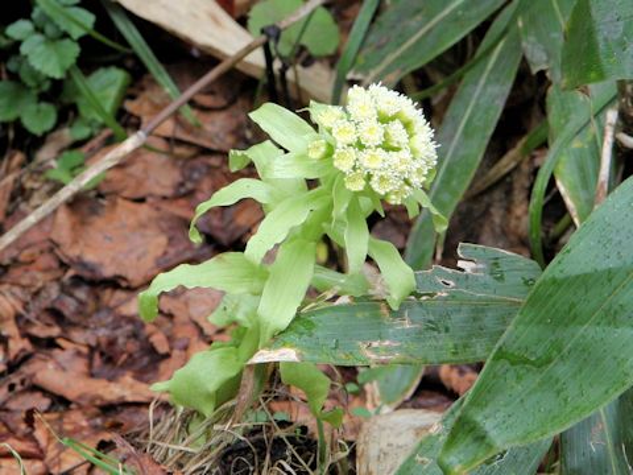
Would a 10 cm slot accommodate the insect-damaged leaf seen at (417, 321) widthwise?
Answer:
yes
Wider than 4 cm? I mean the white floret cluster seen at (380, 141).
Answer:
yes
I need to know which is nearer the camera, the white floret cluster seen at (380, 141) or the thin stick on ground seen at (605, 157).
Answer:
the white floret cluster
